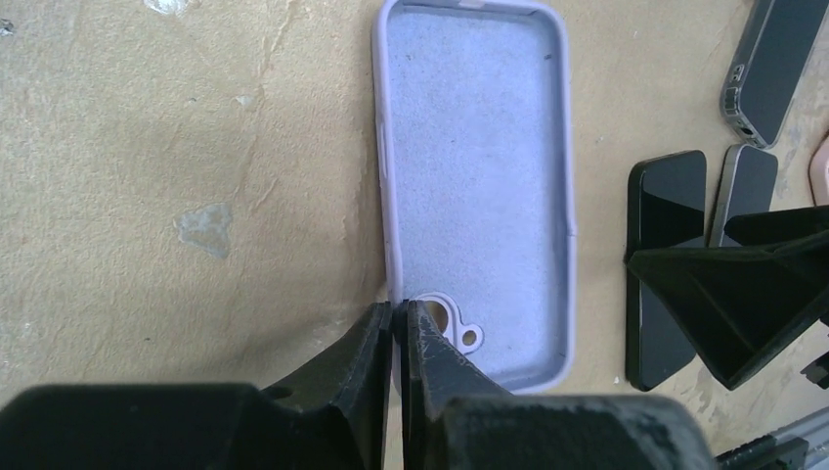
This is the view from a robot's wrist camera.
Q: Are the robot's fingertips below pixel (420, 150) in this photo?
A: Yes
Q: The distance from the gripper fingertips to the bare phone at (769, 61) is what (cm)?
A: Roughly 30.2cm
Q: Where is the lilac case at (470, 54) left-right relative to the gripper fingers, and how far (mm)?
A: Right: 27mm
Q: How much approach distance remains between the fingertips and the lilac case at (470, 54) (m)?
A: Roughly 0.082m
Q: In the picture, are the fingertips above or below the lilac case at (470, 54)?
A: Below
